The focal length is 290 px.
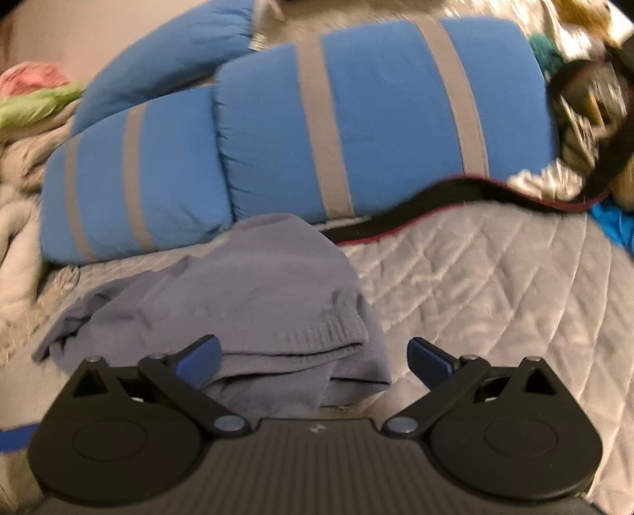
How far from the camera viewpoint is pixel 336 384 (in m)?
0.189

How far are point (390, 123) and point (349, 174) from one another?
0.099 meters

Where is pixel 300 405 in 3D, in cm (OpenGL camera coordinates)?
(-0.9, -9.1, -17.7)

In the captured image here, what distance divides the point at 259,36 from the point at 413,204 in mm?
463

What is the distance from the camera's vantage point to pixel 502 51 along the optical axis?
30.5 cm

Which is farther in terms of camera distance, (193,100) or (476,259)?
(193,100)

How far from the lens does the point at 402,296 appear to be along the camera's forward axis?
0.283 m

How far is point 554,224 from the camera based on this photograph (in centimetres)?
29.1

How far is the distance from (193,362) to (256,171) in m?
0.398

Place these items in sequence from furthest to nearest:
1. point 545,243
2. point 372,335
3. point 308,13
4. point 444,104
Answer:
point 308,13 → point 444,104 → point 545,243 → point 372,335

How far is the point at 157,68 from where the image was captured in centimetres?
48.5

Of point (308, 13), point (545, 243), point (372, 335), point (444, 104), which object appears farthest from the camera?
point (308, 13)

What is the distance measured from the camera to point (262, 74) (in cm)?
40.9

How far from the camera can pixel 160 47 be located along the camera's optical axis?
0.469 m

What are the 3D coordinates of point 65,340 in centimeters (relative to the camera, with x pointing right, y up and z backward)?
(-38.9, -11.6, -32.8)

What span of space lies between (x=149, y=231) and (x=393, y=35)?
563 millimetres

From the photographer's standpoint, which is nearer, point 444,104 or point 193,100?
point 444,104

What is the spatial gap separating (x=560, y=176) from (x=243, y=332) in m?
0.471

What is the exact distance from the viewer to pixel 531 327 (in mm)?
191

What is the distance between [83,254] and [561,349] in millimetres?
840

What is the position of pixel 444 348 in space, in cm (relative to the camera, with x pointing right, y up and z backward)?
(10.1, -6.4, -20.9)

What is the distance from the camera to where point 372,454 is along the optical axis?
46 mm

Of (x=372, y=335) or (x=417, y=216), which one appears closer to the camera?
(x=372, y=335)
